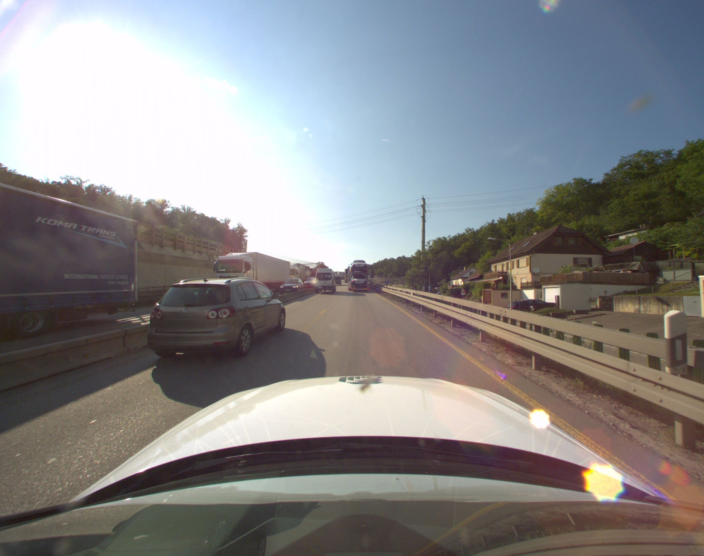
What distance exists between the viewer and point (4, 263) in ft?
21.8

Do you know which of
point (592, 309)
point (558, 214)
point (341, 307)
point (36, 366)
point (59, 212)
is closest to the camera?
point (36, 366)

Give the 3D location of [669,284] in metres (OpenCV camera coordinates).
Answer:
(26.77, 0.69, 22.53)

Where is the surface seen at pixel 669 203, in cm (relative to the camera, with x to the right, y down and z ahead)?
(6742, -1560, 5681)

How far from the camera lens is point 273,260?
29281 mm

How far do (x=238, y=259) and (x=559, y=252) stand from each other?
38726 mm

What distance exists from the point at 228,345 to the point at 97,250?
8200mm

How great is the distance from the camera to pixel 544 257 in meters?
34.8

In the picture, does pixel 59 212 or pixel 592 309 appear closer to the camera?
pixel 59 212

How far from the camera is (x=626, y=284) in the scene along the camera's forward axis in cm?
2450

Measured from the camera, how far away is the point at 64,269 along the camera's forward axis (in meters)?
8.00

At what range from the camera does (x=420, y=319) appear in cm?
949

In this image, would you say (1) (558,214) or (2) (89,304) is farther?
(1) (558,214)

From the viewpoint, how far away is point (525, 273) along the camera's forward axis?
3645 centimetres

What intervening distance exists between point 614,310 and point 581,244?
59.3 feet

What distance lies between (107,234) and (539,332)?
1324 cm

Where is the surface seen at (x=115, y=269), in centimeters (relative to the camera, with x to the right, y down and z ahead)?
(-890, -25, 971)

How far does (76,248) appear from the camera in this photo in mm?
8374

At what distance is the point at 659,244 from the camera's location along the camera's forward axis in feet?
97.7

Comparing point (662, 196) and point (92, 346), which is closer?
point (92, 346)

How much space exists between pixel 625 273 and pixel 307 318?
3048cm

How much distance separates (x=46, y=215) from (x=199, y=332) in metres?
7.72

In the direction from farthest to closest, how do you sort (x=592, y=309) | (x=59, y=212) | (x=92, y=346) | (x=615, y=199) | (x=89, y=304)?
(x=615, y=199) → (x=592, y=309) → (x=89, y=304) → (x=59, y=212) → (x=92, y=346)
